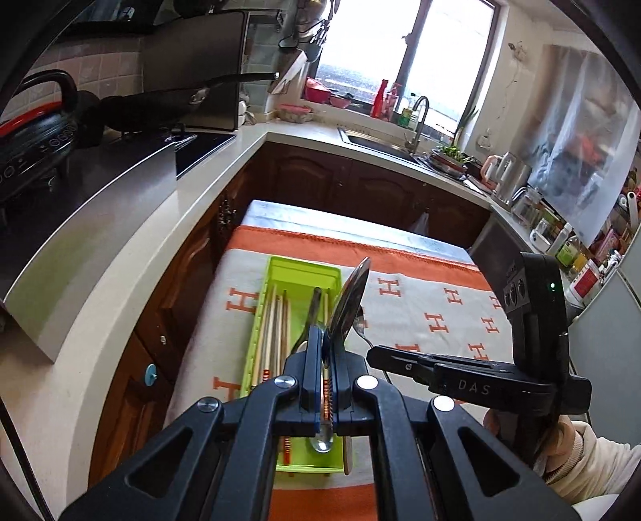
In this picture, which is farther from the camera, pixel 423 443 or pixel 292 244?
pixel 292 244

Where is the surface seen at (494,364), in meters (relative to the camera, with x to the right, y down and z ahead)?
(0.117, 0.062, 0.125)

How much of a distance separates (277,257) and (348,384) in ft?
1.041

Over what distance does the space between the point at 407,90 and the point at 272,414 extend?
5.624 feet

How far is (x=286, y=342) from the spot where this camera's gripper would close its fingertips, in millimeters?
201

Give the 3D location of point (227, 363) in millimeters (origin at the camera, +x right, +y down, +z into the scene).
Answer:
(-115, 116, 281)

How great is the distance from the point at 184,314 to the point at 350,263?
34.9 cm

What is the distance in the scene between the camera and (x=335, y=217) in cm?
62.1

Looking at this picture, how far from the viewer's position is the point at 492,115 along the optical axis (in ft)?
3.371

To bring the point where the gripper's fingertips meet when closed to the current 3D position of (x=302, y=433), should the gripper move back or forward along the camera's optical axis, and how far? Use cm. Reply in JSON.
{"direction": "back", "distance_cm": 6.5}

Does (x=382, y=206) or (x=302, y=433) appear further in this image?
(x=382, y=206)

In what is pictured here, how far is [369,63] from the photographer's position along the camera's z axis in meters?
1.072

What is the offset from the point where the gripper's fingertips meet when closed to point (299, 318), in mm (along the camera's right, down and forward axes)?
(-29, 34, 227)

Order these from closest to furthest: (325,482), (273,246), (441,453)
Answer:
(441,453), (325,482), (273,246)

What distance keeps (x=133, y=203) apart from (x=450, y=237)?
1.244 meters

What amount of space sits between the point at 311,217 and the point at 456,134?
143.7 centimetres

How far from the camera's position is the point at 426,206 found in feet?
3.287

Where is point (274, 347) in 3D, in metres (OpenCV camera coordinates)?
(-0.058, 0.098, 0.308)

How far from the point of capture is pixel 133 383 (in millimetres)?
237

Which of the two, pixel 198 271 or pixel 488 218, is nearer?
pixel 198 271

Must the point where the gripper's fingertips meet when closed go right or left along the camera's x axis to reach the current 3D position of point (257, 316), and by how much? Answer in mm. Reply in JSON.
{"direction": "left", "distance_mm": 75}

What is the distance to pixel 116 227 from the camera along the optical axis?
223 millimetres

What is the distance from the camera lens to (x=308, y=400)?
7.3cm

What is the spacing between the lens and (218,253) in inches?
23.71

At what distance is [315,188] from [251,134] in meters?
0.347

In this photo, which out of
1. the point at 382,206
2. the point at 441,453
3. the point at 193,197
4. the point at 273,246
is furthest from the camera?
the point at 382,206

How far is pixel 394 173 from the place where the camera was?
0.909 metres
